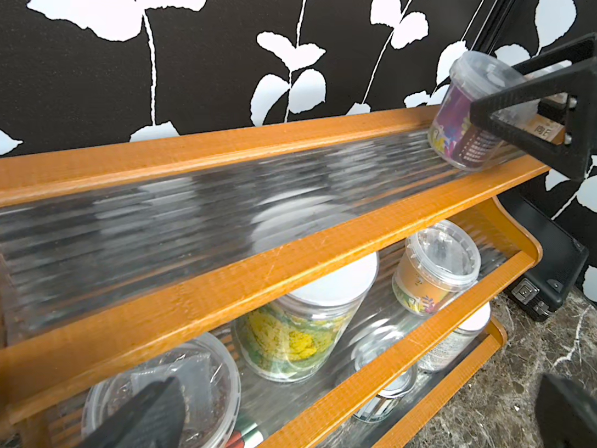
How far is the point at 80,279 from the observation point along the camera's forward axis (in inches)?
6.30

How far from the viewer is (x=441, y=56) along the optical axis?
28.27 inches

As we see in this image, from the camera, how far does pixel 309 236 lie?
192mm

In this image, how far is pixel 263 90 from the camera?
55.9 cm

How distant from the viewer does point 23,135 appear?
448 millimetres

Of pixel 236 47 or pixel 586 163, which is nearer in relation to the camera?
pixel 586 163

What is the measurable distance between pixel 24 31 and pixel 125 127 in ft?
0.45

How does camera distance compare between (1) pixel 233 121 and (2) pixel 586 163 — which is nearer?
(2) pixel 586 163

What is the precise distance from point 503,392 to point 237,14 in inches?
22.86

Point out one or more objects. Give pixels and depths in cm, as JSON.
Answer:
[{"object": "shelf", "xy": [241, 277], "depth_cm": 16.7}, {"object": "tilted cup", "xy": [455, 123], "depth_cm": 26.1}]

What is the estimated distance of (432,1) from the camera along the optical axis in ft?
1.95

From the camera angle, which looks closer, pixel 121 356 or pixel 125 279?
pixel 121 356

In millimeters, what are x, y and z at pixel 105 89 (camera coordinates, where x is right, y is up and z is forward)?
(-214, 146, 452)

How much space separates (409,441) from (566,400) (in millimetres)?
402

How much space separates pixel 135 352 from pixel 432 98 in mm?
821

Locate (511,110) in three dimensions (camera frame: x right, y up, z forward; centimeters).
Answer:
(15.3, 7.7, 23.7)

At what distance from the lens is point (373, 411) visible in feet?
1.30

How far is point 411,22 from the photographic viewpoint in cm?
60.6
